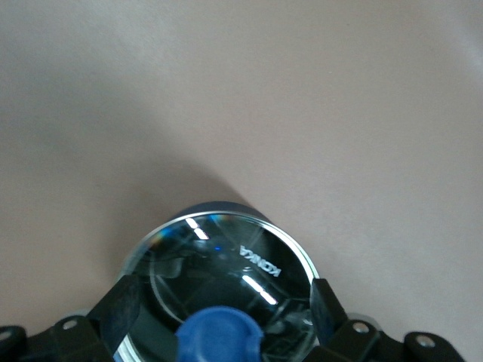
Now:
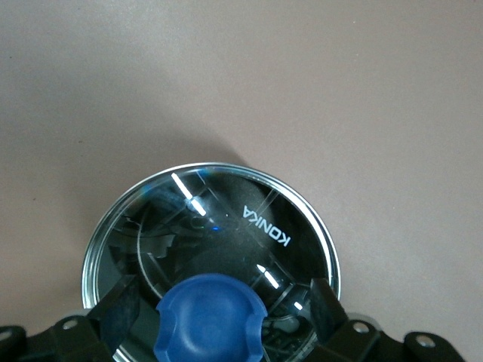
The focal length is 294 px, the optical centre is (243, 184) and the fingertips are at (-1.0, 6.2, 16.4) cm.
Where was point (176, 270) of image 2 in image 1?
[185, 293]
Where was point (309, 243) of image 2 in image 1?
[296, 273]
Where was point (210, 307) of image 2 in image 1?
[217, 331]
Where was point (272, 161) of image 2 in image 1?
[265, 194]
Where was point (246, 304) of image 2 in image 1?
[245, 328]
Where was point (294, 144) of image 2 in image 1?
[283, 178]
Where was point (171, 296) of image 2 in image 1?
[187, 325]
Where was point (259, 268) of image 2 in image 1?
[255, 291]
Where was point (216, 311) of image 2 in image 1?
[221, 334]
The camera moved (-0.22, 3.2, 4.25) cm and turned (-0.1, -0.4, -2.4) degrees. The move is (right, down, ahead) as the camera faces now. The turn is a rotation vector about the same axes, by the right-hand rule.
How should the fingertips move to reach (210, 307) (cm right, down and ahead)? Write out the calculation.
In image 1: (217, 331)
Lens distortion: small
With the camera's turn undone = (217, 331) rotated by (0.1, 0.4, 2.4) degrees = (213, 329)
Parallax in y = 329 - 307 = 22 px
Pixels from centre = 329 - 184 = 145 px
Depth = (focal length * move down - pixels from centre * move ahead) / parallax = (294 * 3.2 - 145 * 4.25) / 22 = (940.8 - 616.25) / 22 = 324.55 / 22 = 14.8 cm
Right of the camera = (x - centre x) * depth / focal length = (210 - 243) * 14.8 / 294 = -1.7 cm
Down from the camera = (y - centre y) * depth / focal length = (307 - 184) * 14.8 / 294 = 6.2 cm
From the fingertips = (right, down, depth) - fingertips = (-1.7, 6.2, 14.8) - (-1.0, 6.2, 16.4) = (-0.7, 0.0, -1.6) cm
Would closing now pinch that exact spot? yes
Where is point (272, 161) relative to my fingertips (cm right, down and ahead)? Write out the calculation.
In image 1: (265, 194)
Lens distortion: small
With the camera's turn undone = (265, 194) rotated by (0.1, 0.4, 2.4) degrees = (267, 194)
Parallax in y = 194 - 161 = 33 px
Pixels from centre = 194 - 184 = 10 px
Depth = (focal length * move down - pixels from centre * move ahead) / parallax = (294 * 3.2 - 10 * 4.25) / 33 = (940.8 - 42.5) / 33 = 898.3 / 33 = 27.2 cm
Right of the camera = (x - centre x) * depth / focal length = (272 - 243) * 27.2 / 294 = 2.7 cm
Down from the camera = (y - centre y) * depth / focal length = (161 - 184) * 27.2 / 294 = -2.1 cm
From the fingertips = (right, down, depth) - fingertips = (2.7, -2.1, 27.2) - (-1.0, 6.2, 16.4) = (3.7, -8.3, 10.8) cm
Would closing now pinch that exact spot? no
